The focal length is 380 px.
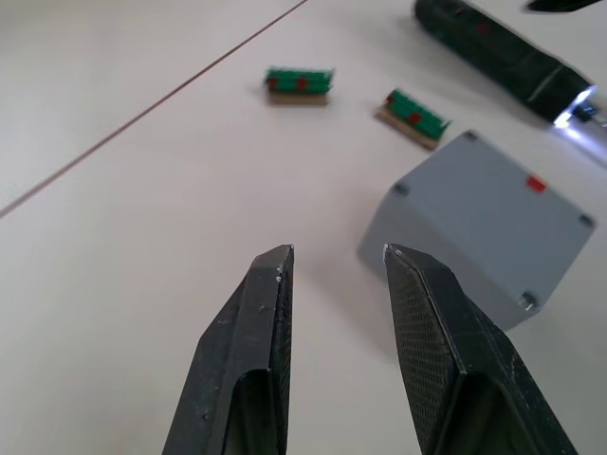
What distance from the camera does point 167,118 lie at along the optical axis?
251 mm

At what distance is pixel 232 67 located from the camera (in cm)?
28.6

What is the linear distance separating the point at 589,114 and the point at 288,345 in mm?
369

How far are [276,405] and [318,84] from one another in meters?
0.24

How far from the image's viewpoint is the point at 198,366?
6.1cm

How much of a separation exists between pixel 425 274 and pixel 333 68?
270 millimetres

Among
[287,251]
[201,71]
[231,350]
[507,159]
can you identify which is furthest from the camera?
[201,71]

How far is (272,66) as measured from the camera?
11.46 inches

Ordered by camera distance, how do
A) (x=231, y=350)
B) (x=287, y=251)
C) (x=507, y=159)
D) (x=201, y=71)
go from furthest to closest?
1. (x=201, y=71)
2. (x=507, y=159)
3. (x=287, y=251)
4. (x=231, y=350)

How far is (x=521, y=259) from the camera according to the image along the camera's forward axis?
6.19 inches

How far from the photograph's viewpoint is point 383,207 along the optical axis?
0.18 m

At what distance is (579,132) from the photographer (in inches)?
12.65

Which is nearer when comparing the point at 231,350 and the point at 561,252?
the point at 231,350

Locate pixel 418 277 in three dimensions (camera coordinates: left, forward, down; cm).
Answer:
(-2.3, 7.5, 1.0)

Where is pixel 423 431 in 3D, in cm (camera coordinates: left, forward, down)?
(-2.2, 6.9, 3.8)

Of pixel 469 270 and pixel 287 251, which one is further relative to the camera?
pixel 469 270

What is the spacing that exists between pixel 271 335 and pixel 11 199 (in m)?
0.21

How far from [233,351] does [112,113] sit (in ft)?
0.79

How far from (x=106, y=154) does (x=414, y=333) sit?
0.739 feet

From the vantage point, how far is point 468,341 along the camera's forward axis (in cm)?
6.2

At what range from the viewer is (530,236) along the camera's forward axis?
0.17 metres

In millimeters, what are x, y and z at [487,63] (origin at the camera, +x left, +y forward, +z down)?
(-156, 319, -140)

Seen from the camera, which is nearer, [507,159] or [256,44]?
[507,159]
